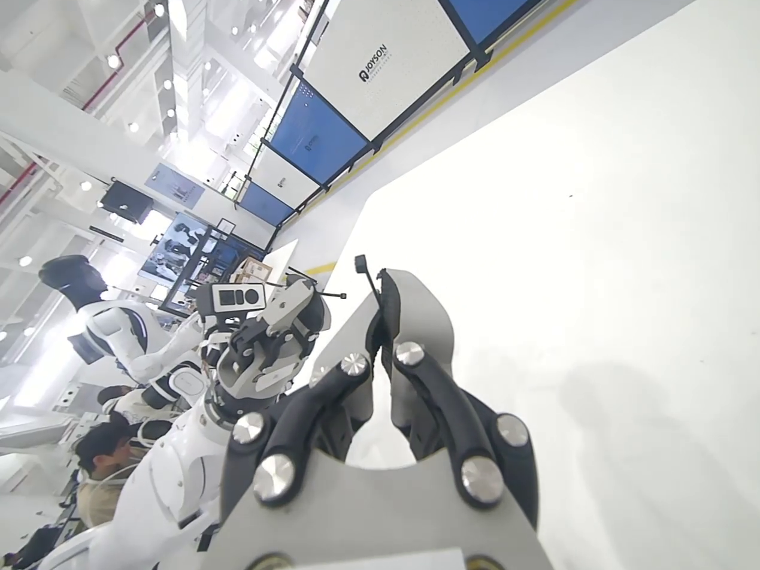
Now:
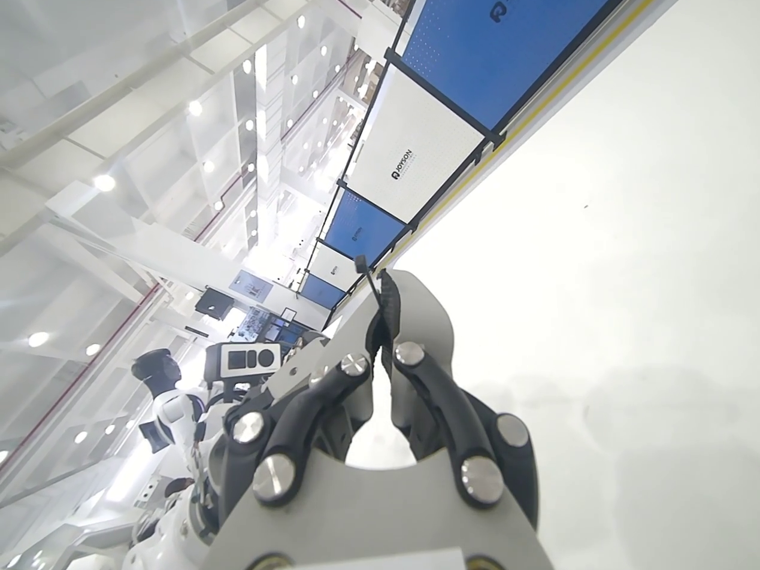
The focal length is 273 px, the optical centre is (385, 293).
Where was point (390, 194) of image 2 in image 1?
[355, 99]
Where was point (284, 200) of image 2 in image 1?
[212, 73]
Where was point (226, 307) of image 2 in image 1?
[144, 208]
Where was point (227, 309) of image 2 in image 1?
[145, 211]
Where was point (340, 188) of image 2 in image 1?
[294, 77]
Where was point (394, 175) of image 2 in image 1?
[362, 75]
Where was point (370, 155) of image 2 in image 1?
[335, 41]
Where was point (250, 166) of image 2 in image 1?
[158, 8]
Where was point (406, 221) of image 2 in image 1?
[369, 138]
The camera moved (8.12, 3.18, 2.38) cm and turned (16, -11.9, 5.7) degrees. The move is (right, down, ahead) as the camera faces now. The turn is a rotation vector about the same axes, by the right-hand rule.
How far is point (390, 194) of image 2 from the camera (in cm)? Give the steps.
In image 1: (355, 99)
Lens distortion: small
Corrected for the turn = (355, 99) rotated by (-16, 11.9, -5.7) degrees = (399, 198)
Shift in x = 399 − 390 = 9 px, too small to triangulate
Estimated depth ≈ 287.1 cm
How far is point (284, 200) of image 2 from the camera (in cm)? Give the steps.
In image 1: (212, 73)
Lens distortion: small
Corrected for the turn = (212, 73) rotated by (-16, 11.9, -5.7) degrees = (289, 202)
Shift in x = 289 − 284 = 5 px, too small to triangulate
Estimated depth ≈ 690.0 cm
